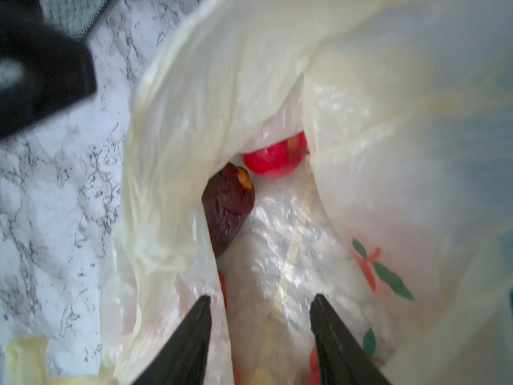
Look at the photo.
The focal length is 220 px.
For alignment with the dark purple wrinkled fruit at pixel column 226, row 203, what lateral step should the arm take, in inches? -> 1.1 in to the left
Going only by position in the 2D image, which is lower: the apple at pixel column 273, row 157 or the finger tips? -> the finger tips
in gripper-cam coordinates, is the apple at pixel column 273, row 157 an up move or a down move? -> up
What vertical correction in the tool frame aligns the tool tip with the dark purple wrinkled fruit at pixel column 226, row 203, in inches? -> 0.3 in up
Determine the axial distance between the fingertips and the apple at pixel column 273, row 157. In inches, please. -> approximately 3.6 in
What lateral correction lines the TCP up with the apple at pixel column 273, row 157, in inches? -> 0.3 in to the right
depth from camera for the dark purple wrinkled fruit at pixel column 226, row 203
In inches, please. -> approximately 6.3 in
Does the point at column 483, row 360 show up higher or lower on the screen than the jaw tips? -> lower
